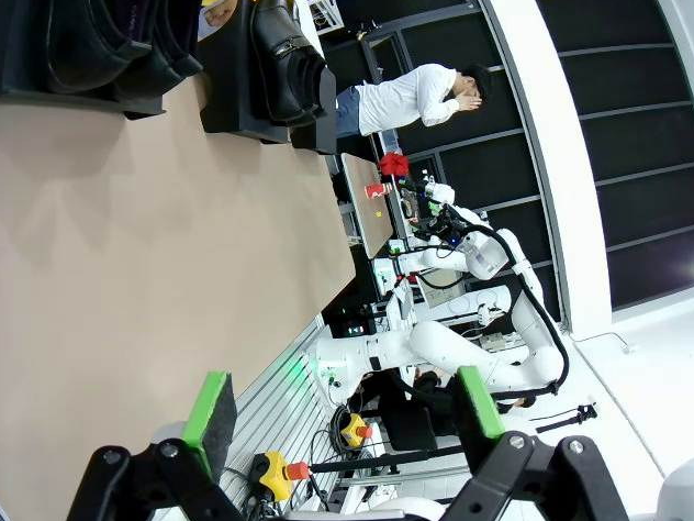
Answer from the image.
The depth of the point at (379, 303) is 216 centimeters.
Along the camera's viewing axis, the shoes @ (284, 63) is 58 centimeters out.
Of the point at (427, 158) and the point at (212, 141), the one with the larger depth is the point at (427, 158).
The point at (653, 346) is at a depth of 302 centimeters.
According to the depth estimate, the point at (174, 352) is 42 centimeters from the camera.
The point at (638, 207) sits 344 centimeters from the camera.
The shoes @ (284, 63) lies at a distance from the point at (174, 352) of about 46 centimeters.
